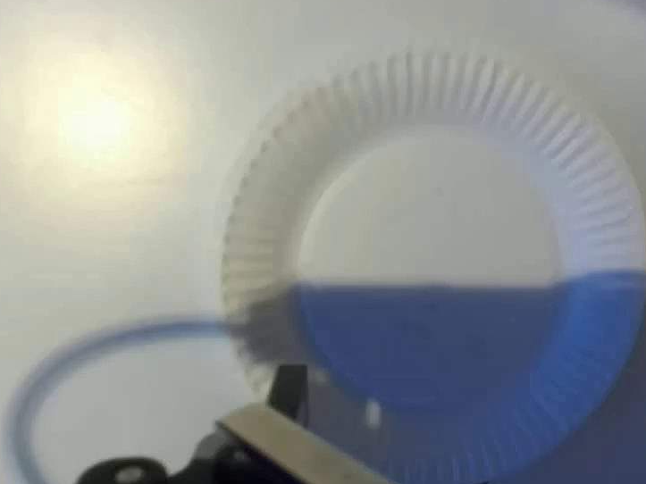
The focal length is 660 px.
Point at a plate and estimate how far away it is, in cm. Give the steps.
Pixel: (431, 215)
Endpoints: (255, 144), (618, 371)
Apparent size = √((618 - 255)² + (371 - 144)²) = 428 px
Actual size ≈ 22.5 cm
Distance = focal length × actual size / apparent size = 660 × 22.5 / 428 = 34.7 cm
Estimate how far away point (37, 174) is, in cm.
29.8
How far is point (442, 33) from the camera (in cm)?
32.0
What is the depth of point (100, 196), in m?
0.304
